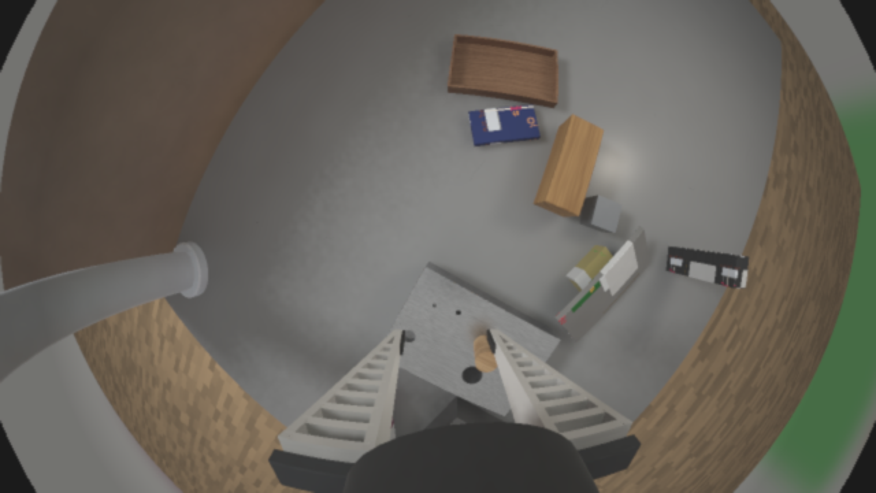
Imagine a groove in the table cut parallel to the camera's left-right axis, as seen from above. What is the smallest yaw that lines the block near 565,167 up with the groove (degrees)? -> Roughly 69°
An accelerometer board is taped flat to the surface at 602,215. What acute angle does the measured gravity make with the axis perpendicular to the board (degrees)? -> Roughly 0°
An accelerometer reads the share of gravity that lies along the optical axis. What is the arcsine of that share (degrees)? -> Roughly 84°
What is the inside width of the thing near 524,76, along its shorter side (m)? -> Roughly 0.07 m
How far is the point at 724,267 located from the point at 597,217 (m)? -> Roughly 0.16 m
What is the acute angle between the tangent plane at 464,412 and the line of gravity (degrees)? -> Roughly 0°
